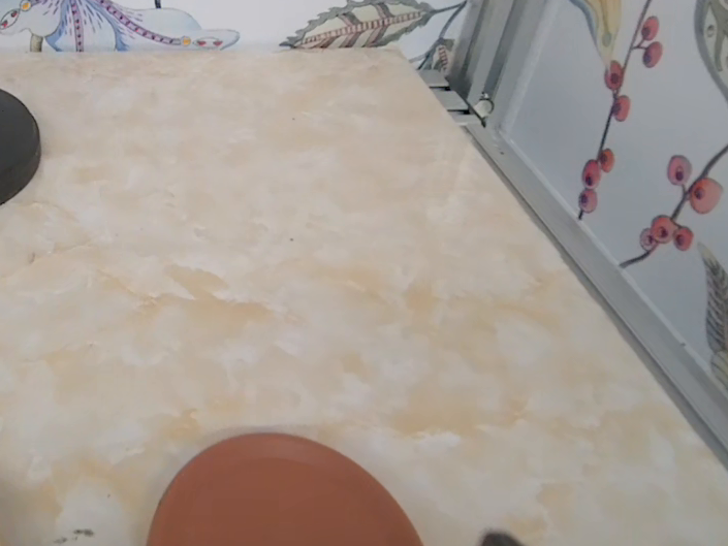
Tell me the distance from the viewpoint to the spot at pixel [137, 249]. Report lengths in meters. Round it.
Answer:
0.31 metres
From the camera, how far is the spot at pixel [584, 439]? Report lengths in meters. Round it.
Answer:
0.30 metres
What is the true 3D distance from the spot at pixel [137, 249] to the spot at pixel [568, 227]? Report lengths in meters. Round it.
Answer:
0.27 metres
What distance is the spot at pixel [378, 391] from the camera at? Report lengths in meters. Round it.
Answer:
0.29 metres
